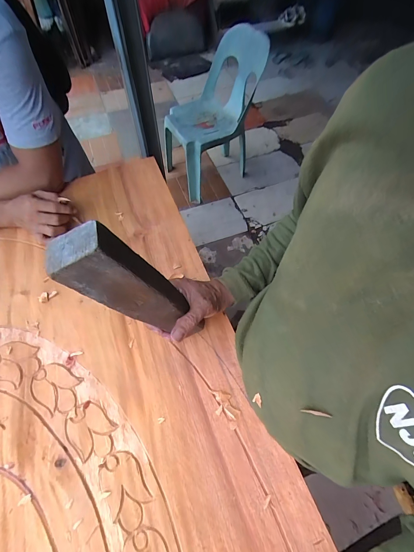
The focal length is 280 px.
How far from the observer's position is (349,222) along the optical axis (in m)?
0.233

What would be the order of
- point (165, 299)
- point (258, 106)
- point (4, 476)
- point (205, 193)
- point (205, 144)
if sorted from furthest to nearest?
point (258, 106)
point (205, 193)
point (205, 144)
point (4, 476)
point (165, 299)

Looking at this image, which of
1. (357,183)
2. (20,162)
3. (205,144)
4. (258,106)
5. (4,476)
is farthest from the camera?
(258,106)

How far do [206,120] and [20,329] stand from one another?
1.573m

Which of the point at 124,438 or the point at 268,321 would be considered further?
the point at 124,438

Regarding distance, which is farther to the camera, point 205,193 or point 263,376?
point 205,193

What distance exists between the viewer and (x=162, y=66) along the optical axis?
232.6 cm

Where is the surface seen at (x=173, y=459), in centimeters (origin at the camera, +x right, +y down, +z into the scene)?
(-4.7, 26.4, 39.8)

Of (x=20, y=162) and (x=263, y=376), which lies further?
(x=20, y=162)

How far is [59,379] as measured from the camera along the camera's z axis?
457 mm

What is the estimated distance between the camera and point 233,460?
39.4 centimetres

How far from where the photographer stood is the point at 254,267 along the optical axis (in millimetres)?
452

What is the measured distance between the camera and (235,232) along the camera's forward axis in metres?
1.725

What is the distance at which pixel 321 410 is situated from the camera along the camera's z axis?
0.293 meters

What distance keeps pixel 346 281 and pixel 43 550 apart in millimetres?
498

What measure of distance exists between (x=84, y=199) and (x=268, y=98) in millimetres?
2283

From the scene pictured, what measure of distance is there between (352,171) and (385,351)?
151 millimetres

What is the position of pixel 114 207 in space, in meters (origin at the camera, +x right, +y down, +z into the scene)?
(-0.211, -0.157, 0.635)

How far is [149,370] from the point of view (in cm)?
45.5

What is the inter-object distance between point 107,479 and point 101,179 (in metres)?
0.604

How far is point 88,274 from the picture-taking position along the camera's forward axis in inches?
9.98

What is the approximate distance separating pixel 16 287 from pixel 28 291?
3.0 centimetres

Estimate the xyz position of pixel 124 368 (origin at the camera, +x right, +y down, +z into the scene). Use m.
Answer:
(-0.136, 0.154, 0.460)
